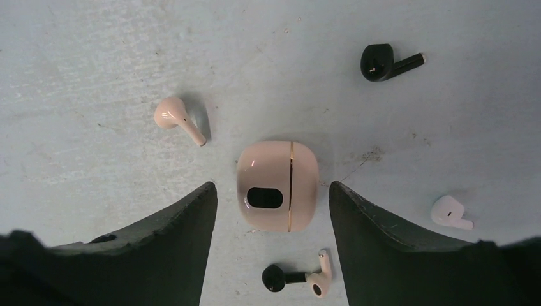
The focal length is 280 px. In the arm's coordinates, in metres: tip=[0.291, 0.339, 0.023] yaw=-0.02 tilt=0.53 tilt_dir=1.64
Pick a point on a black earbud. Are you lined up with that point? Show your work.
Black earbud: at (380, 68)
Where the gripper would land: (271, 186)
Error right in the picture ≈ 0.053 m
Error up in the picture ≈ 0.061 m
Picture right, in the arm's axes = (cos(yaw), sin(yaw)) = (cos(-0.02), sin(-0.02)) = (1.000, -0.020)
Picture up, in the arm's axes = (-sin(yaw), cos(yaw)) = (0.020, 1.000)
Move = error right · picture right + error up · picture up = 0.053 · (1.000, -0.020) + 0.061 · (0.020, 1.000) = (0.054, 0.060) m
New position = tip + move = (0.291, 0.339) + (0.054, 0.060) = (0.345, 0.399) m
Distance to move = √(0.054² + 0.060²) = 0.081 m
Lined up (within 0.02 m)? 0.081 ≥ 0.02, so no
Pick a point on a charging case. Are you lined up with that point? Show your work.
Charging case: at (277, 166)
Where the gripper would land: (271, 186)
Error right in the picture ≈ 0.004 m
Error up in the picture ≈ 0.014 m
Picture right, in the arm's axes = (cos(yaw), sin(yaw)) = (cos(-0.02), sin(-0.02)) = (1.000, -0.020)
Picture up, in the arm's axes = (-sin(yaw), cos(yaw)) = (0.020, 1.000)
Move = error right · picture right + error up · picture up = 0.004 · (1.000, -0.020) + 0.014 · (0.020, 1.000) = (0.004, 0.014) m
New position = tip + move = (0.291, 0.339) + (0.004, 0.014) = (0.295, 0.353) m
Distance to move = √(0.004² + 0.014²) = 0.015 m
Lined up (within 0.02 m)? 0.015 < 0.02, so yes
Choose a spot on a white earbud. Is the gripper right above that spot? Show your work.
White earbud: at (448, 210)
Where the gripper would land: (271, 186)
Error right in the picture ≈ 0.102 m
Error up in the picture ≈ -0.019 m
Picture right, in the arm's axes = (cos(yaw), sin(yaw)) = (cos(-0.02), sin(-0.02)) = (1.000, -0.020)
Picture up, in the arm's axes = (-sin(yaw), cos(yaw)) = (0.020, 1.000)
Move = error right · picture right + error up · picture up = 0.102 · (1.000, -0.020) + (-0.019) · (0.020, 1.000) = (0.102, -0.021) m
New position = tip + move = (0.291, 0.339) + (0.102, -0.021) = (0.393, 0.318) m
Distance to move = √(0.102² + (-0.021)²) = 0.104 m
Lined up (within 0.02 m)? 0.104 ≥ 0.02, so no
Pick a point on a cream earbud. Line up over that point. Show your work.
Cream earbud: at (171, 116)
Where the gripper would land: (271, 186)
Error right in the picture ≈ -0.051 m
Error up in the picture ≈ 0.038 m
Picture right, in the arm's axes = (cos(yaw), sin(yaw)) = (cos(-0.02), sin(-0.02)) = (1.000, -0.020)
Picture up, in the arm's axes = (-sin(yaw), cos(yaw)) = (0.020, 1.000)
Move = error right · picture right + error up · picture up = -0.051 · (1.000, -0.020) + 0.038 · (0.020, 1.000) = (-0.050, 0.039) m
New position = tip + move = (0.291, 0.339) + (-0.050, 0.039) = (0.241, 0.378) m
Distance to move = √((-0.050)² + 0.039²) = 0.063 m
Lined up before the move (within 0.02 m)? 0.063 ≥ 0.02, so no
